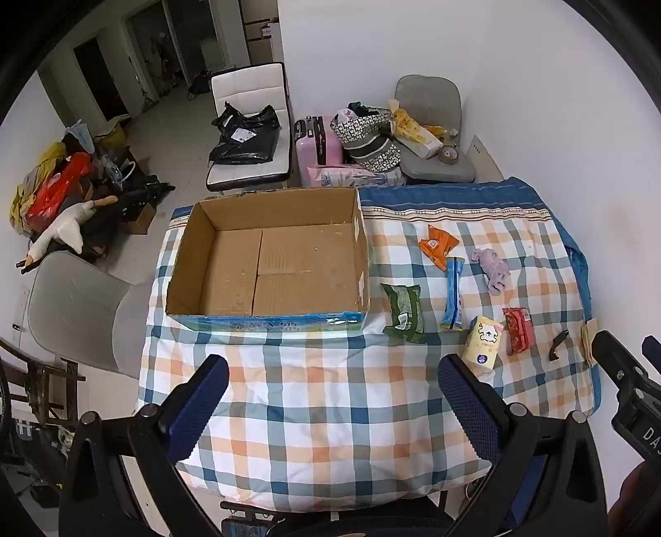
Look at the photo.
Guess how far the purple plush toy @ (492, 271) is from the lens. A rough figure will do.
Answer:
46 cm
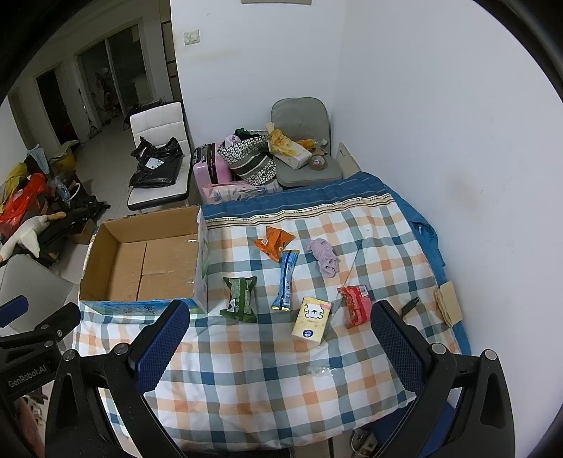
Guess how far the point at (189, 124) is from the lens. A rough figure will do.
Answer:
121 cm
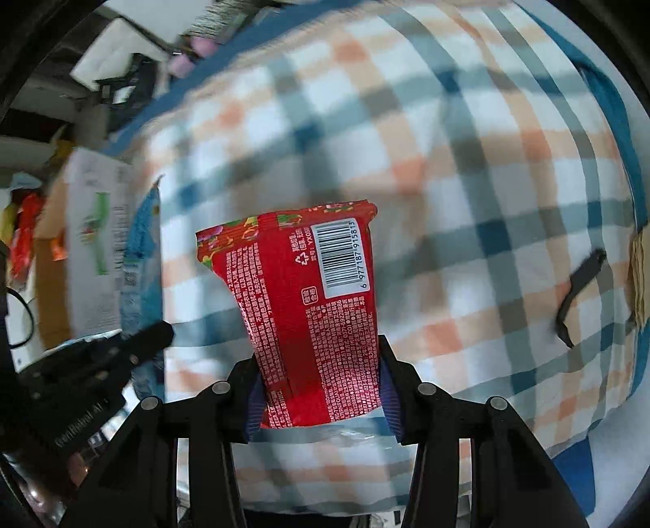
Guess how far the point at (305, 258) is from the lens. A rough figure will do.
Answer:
8 cm
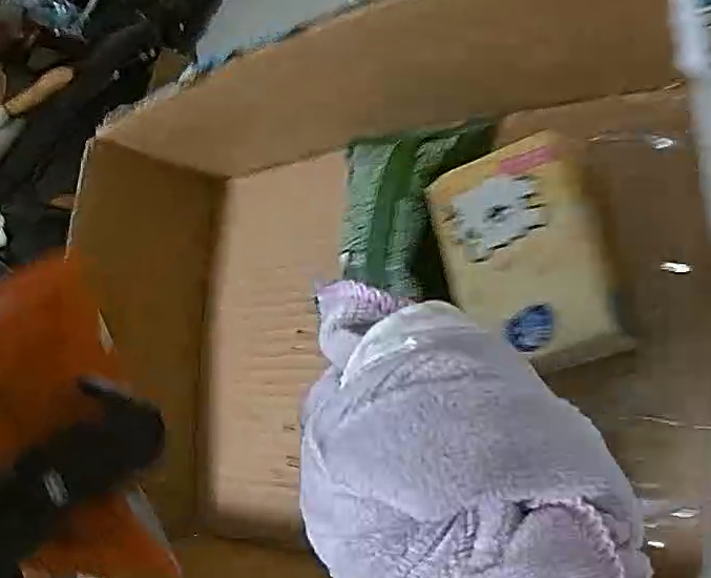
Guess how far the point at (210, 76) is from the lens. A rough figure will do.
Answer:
31 cm
